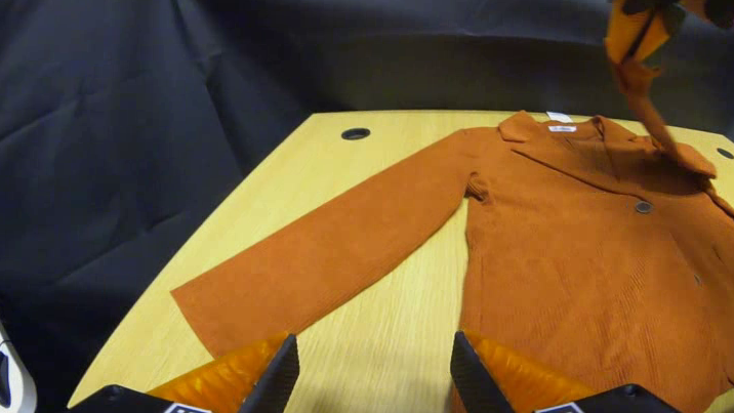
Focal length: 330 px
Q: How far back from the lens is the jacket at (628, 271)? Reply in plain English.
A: Maybe 0.232m.
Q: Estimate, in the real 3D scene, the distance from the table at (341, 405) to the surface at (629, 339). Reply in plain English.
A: Straight line: 0.227m.
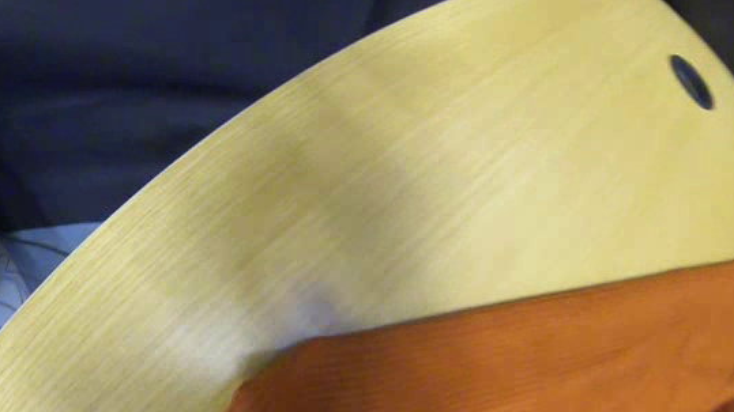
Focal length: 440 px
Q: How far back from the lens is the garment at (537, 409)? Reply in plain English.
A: Maybe 0.144m.
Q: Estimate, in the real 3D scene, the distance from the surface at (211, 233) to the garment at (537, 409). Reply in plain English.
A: Straight line: 0.142m.
